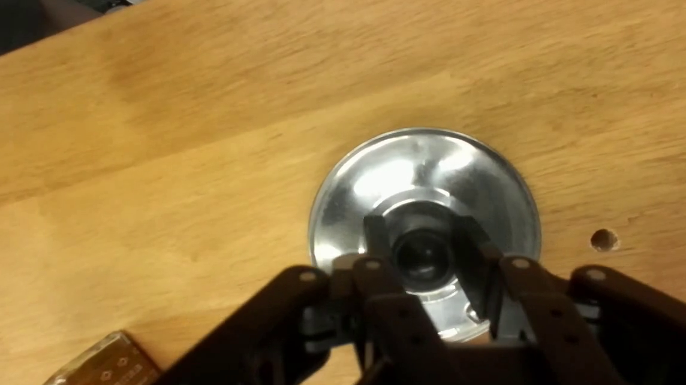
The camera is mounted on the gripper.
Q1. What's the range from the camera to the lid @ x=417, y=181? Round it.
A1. 18 centimeters

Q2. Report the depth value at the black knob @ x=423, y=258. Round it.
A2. 17 centimeters

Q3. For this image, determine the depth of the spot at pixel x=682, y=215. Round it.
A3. 17 centimeters

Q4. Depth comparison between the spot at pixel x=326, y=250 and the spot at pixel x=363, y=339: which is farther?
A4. the spot at pixel x=326, y=250

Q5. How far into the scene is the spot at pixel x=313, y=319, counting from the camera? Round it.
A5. 11 centimeters

